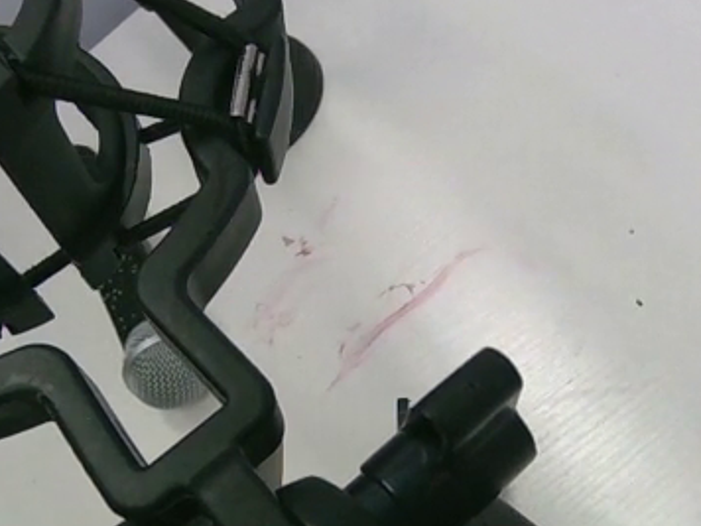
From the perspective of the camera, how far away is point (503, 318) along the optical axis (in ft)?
1.339

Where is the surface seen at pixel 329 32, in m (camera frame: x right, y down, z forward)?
(-0.014, -0.161, 0.559)

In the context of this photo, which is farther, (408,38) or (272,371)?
(408,38)

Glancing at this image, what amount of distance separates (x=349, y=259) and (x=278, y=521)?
0.385m

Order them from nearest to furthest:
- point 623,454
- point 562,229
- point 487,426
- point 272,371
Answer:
point 487,426 < point 623,454 < point 562,229 < point 272,371

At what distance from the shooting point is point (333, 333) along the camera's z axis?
17.61 inches

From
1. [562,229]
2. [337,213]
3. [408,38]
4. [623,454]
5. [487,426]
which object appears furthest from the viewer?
[408,38]

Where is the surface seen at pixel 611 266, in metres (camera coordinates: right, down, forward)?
(0.135, 0.002, 0.396)

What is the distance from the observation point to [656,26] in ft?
1.473

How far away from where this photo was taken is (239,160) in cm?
10.4

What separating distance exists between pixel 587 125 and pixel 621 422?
0.173 metres

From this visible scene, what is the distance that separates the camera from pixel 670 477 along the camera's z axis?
0.339m

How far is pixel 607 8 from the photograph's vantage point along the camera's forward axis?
18.45 inches

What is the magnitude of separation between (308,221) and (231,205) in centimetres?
39.3

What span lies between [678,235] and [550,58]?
0.470ft

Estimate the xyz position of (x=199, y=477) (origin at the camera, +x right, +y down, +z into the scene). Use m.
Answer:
(-0.017, 0.024, 0.086)

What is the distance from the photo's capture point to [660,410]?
1.161 feet

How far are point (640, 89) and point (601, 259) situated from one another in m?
0.106

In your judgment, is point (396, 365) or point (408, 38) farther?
point (408, 38)

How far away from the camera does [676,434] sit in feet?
1.137

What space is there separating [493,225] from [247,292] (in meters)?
0.159

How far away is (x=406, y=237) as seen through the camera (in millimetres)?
456

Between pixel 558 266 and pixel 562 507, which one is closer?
pixel 562 507
